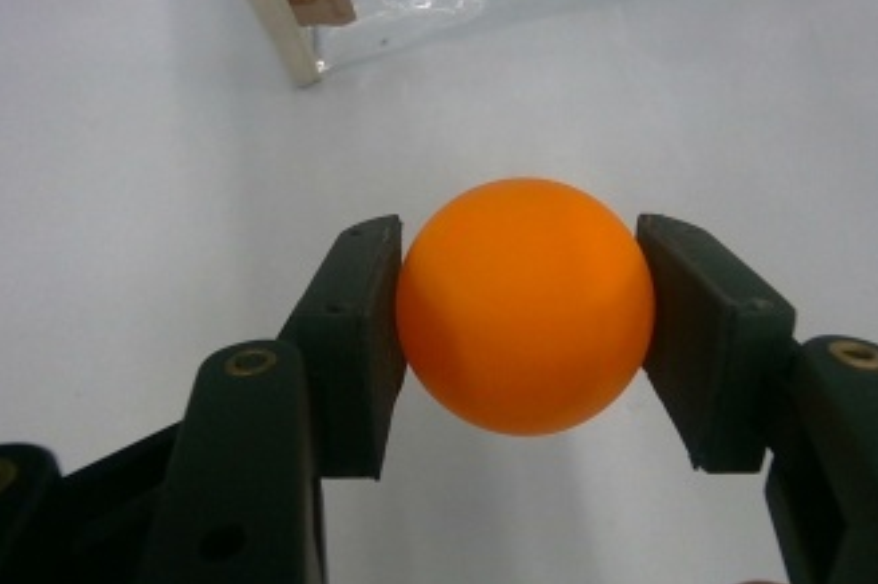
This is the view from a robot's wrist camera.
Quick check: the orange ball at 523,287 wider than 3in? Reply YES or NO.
NO
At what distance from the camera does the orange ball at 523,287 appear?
approx. 0.088m
